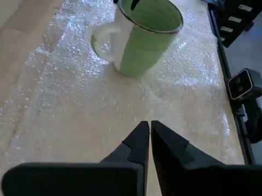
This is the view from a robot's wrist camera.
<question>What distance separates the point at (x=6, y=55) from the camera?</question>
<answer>about 0.261 metres</answer>
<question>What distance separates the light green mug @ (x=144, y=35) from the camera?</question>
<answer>about 0.201 metres</answer>
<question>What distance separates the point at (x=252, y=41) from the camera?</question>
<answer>about 1.634 metres</answer>
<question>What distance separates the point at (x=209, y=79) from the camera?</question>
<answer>about 0.329 metres</answer>
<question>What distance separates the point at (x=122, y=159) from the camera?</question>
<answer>about 0.062 metres</answer>
